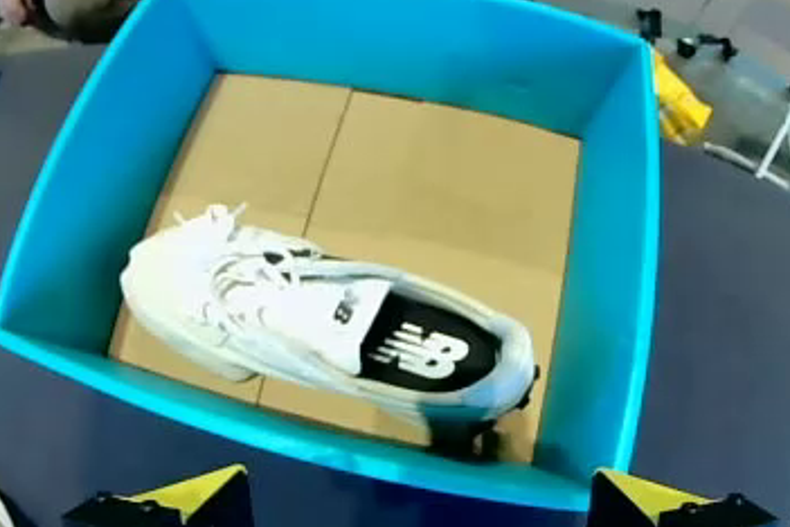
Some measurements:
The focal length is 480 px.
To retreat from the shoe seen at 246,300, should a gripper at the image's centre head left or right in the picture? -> Right
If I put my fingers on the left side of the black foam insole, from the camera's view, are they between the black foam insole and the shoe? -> Yes
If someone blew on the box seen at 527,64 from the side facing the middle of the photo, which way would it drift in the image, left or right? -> Right
